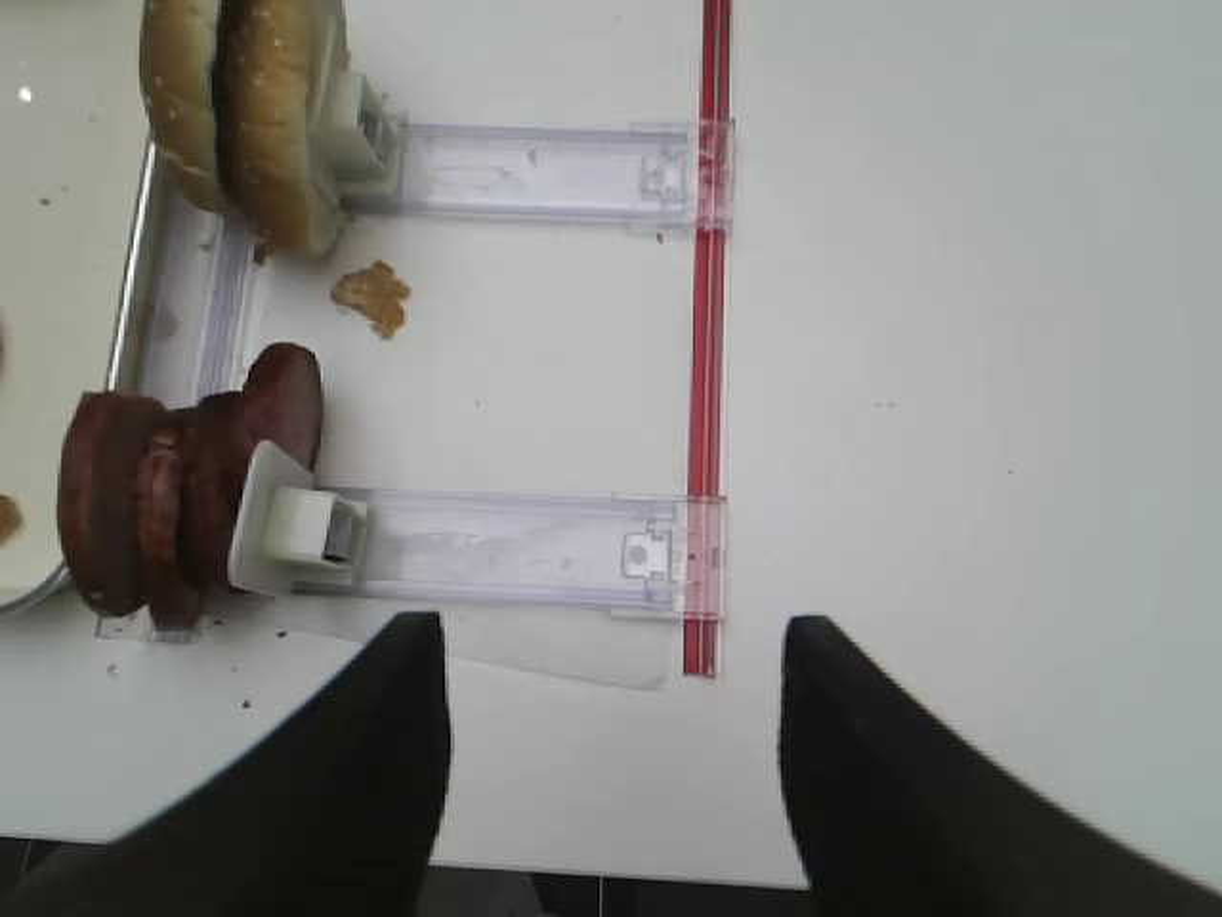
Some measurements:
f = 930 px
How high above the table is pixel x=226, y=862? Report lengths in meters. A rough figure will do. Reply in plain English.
Measured up from the table, pixel x=226, y=862 is at 0.22 m.
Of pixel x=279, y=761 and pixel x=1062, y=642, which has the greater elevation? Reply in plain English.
The one that's higher is pixel x=279, y=761.
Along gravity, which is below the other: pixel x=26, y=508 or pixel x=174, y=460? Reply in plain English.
The one that's lower is pixel x=26, y=508.
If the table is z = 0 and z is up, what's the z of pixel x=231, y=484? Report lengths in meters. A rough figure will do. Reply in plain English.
Pixel x=231, y=484 is 0.05 m above the table.
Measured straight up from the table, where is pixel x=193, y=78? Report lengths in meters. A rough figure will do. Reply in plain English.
Relative to the table, the height of pixel x=193, y=78 is 0.09 m.
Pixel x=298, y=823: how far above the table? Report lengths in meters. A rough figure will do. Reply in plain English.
Measured up from the table, pixel x=298, y=823 is at 0.22 m.
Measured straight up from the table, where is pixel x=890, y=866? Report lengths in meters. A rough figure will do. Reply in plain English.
Measured up from the table, pixel x=890, y=866 is at 0.21 m.
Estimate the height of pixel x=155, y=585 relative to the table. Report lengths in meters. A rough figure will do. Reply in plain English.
Relative to the table, the height of pixel x=155, y=585 is 0.05 m.
